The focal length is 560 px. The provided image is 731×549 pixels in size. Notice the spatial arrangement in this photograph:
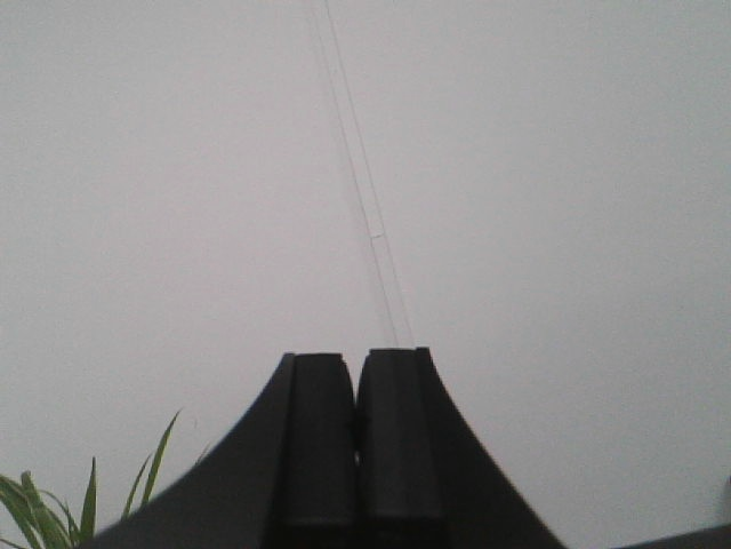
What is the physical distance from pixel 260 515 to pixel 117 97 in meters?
1.06

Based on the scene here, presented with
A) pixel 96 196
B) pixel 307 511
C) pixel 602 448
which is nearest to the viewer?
pixel 307 511

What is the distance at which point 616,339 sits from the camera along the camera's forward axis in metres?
0.91

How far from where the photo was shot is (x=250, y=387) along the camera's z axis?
0.93 metres

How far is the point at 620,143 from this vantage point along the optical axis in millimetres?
959

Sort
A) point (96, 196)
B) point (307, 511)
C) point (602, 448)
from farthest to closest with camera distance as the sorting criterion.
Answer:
1. point (96, 196)
2. point (602, 448)
3. point (307, 511)

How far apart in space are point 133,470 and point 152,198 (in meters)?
0.45

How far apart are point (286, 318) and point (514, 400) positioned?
39.4cm

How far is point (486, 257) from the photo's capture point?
947 mm

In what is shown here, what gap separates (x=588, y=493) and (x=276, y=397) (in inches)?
37.03

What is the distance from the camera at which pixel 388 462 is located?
0.08 m

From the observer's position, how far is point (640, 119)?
96.1 centimetres

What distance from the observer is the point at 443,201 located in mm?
963

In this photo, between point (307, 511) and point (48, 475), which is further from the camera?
point (48, 475)

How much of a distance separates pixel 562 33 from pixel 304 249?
22.87 inches

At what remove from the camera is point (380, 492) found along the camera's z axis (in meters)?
0.08

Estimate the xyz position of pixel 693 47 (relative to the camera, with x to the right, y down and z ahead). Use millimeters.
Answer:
(578, -346, 972)

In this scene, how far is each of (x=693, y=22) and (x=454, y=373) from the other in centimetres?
72.9

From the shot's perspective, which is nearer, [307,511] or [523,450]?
[307,511]

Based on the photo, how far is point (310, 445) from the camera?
0.09m

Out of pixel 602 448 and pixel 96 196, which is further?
pixel 96 196

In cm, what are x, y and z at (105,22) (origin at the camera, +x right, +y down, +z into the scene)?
(-44.5, -40.8, 101.8)

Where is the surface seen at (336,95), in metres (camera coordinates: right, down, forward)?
(-0.031, -0.267, 0.975)
